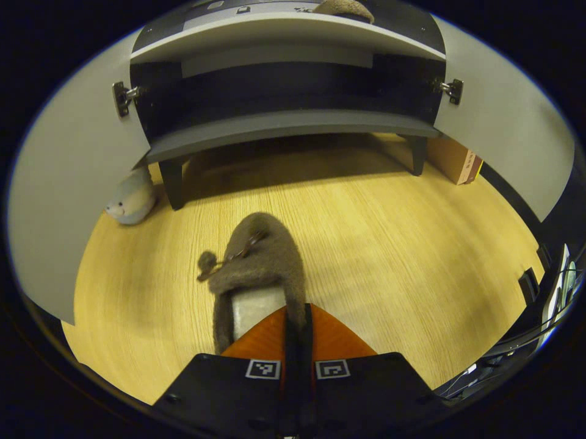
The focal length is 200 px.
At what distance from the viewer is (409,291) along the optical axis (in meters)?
0.20

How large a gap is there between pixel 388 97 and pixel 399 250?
42.9cm

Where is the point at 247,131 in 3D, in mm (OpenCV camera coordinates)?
(-57, -124, 215)

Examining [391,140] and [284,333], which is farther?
[391,140]

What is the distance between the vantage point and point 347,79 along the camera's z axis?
14.80 inches

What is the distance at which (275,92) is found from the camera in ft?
1.27

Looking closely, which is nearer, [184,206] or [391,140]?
[184,206]

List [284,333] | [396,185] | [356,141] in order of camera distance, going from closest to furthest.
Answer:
1. [284,333]
2. [396,185]
3. [356,141]

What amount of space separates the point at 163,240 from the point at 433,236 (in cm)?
44.5

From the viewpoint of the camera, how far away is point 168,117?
277 millimetres

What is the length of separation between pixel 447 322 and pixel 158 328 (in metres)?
0.38

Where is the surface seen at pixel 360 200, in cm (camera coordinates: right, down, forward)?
(11.5, -3.6, 31.8)

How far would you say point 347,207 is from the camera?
30.8 centimetres

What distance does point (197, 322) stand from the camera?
7.39 inches

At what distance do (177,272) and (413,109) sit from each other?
0.56 m

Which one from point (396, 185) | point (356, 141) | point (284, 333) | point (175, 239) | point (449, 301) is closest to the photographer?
point (284, 333)

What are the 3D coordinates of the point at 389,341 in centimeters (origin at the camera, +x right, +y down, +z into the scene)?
(11.0, 15.9, 16.2)

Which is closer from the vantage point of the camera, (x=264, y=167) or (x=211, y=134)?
(x=211, y=134)

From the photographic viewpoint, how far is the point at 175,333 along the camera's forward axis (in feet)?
0.57

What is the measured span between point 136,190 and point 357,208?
1.273ft

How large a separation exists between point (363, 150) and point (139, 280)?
555mm

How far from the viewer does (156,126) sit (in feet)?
0.77

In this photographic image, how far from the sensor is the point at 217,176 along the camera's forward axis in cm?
38.2
